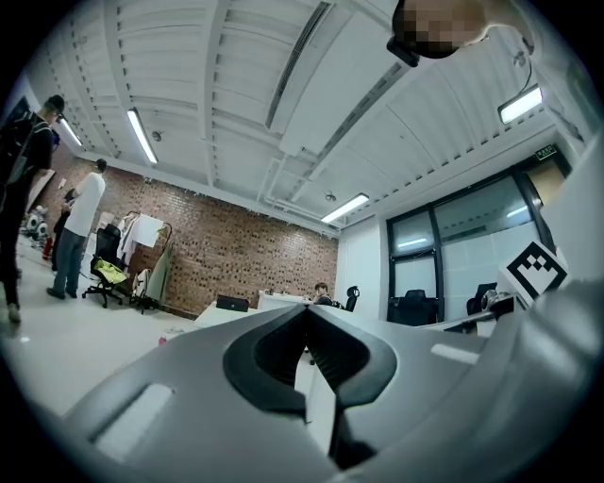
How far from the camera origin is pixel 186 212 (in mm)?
2374

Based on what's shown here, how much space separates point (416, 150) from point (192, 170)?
13.561 ft

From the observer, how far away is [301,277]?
3116mm

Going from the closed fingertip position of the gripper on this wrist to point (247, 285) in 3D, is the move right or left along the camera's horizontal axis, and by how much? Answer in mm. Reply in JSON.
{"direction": "left", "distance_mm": 1082}

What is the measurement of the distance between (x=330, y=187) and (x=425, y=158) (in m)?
1.65

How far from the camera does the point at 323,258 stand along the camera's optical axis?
3501 mm

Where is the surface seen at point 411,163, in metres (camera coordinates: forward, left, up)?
(1.690, -1.641, 1.140)

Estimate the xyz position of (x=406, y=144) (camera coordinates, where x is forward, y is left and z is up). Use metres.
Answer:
(1.454, -1.384, 1.268)

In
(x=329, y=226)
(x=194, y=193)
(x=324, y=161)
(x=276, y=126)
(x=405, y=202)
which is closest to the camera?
(x=276, y=126)

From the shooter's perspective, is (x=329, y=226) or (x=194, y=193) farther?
(x=329, y=226)

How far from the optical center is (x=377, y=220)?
2743 mm

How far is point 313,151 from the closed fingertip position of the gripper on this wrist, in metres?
1.84

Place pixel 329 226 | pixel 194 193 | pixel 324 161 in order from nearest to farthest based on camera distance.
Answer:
pixel 324 161 < pixel 194 193 < pixel 329 226

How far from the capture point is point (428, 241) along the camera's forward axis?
1.98m

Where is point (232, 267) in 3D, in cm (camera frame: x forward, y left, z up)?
(255.5, 135.8, -55.0)

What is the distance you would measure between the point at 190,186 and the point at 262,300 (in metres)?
2.79

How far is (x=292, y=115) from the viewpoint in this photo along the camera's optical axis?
1.20 metres

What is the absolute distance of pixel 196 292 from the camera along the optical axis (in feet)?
7.08

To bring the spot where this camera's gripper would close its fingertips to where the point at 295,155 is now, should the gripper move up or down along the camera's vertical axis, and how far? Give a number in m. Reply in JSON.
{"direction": "up", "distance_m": 1.115}

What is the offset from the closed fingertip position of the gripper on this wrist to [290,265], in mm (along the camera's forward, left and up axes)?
(2962, 290, -529)

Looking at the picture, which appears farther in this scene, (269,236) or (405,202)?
(269,236)

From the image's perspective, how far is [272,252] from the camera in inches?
117.02

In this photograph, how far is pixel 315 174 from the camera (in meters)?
2.12

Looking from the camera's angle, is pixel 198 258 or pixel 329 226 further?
pixel 329 226

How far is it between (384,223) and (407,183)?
95.9cm

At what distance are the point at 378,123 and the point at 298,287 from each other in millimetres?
3163

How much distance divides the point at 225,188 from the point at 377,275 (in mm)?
3648
